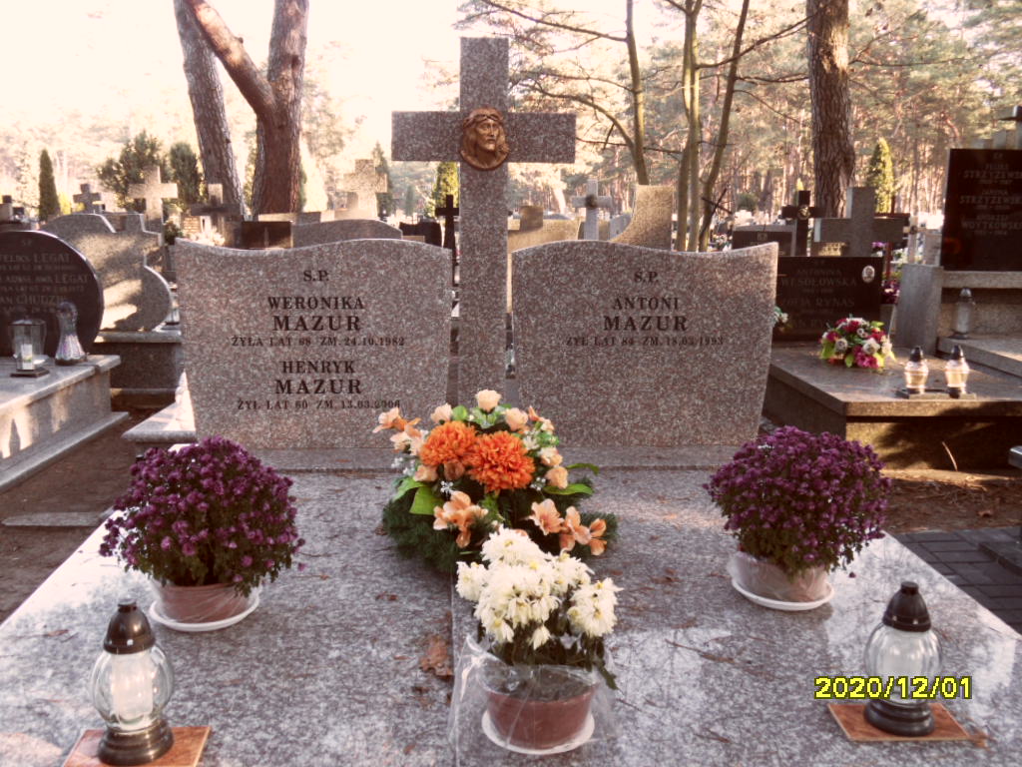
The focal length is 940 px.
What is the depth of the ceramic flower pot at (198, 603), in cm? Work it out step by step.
Edges: (150, 605), (254, 611)
Physical size ≈ 21.6 cm
Apparent size = √((254 − 150)² + (611 − 605)²) = 104 px
Depth = focal length × physical size ÷ apparent size = 940 × 21.6 ÷ 104 = 195.2 cm
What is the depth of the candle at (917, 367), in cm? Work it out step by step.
Edges: (916, 346), (916, 394)
Physical size ≈ 24.4 cm
Apparent size = 394 − 346 = 48 px
Depth = focal length × physical size ÷ apparent size = 940 × 24.4 ÷ 48 = 477.8 cm
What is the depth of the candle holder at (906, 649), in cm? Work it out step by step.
Edges: (903, 582), (902, 736)
Physical size ≈ 25.6 cm
Apparent size = √((903 − 902)² + (736 − 582)²) = 154 px
Depth = focal length × physical size ÷ apparent size = 940 × 25.6 ÷ 154 = 156.3 cm
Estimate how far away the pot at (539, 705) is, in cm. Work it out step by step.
Edges: (482, 717), (593, 717)
Physical size ≈ 18.3 cm
Apparent size = 593 − 482 = 111 px
Depth = focal length × physical size ÷ apparent size = 940 × 18.3 ÷ 111 = 155.0 cm
